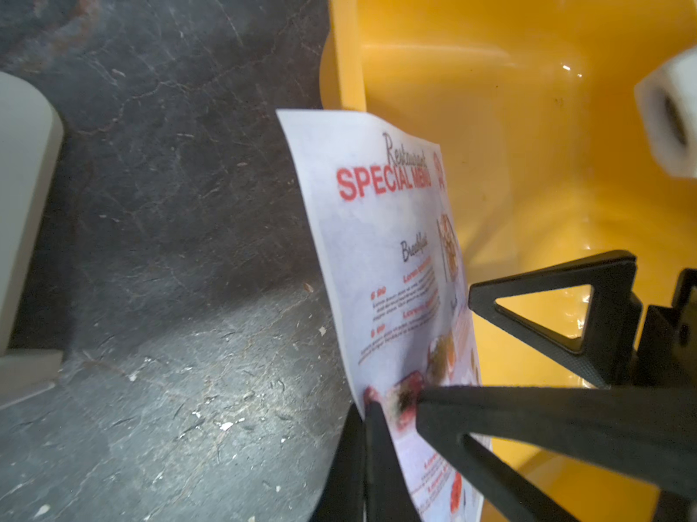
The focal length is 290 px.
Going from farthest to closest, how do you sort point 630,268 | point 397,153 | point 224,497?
point 224,497 > point 630,268 > point 397,153

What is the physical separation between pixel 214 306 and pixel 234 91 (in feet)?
0.32

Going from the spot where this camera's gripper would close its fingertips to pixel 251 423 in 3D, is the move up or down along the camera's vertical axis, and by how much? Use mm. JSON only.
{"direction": "down", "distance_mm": 32}

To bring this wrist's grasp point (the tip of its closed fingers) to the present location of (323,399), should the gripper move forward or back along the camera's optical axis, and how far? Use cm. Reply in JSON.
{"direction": "forward", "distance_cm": 7.6}

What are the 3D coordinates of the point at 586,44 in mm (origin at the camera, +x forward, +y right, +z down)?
(195, 168, -144)

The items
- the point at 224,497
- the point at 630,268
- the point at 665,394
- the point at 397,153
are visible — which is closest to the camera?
the point at 665,394

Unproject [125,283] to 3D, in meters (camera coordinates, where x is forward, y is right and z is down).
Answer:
(0.132, -0.097, 0.009)

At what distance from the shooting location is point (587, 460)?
0.06 metres

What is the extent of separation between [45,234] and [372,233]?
13.1cm

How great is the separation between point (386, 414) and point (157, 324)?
4.29 inches

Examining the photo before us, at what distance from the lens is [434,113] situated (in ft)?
0.58

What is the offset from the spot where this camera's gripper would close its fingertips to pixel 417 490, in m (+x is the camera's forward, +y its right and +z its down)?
(0.013, 0.022, 0.032)

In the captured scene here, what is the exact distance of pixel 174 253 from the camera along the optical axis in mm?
138

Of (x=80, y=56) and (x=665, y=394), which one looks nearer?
(x=665, y=394)

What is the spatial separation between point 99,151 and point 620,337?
0.25 m

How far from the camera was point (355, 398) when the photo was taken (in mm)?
89

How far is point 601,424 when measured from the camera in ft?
0.20

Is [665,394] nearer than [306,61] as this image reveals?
Yes

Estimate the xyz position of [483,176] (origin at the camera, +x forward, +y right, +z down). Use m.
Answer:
(0.196, 0.093, -0.054)

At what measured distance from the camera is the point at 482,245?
0.20 metres

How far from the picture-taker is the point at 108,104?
12.4 cm

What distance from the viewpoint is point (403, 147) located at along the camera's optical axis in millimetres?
105

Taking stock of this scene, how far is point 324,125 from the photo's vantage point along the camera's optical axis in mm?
83

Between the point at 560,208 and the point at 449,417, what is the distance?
21.6cm

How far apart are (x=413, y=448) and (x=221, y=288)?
4.24 inches

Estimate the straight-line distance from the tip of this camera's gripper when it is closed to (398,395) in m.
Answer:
0.01

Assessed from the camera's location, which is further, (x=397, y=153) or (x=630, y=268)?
(x=630, y=268)
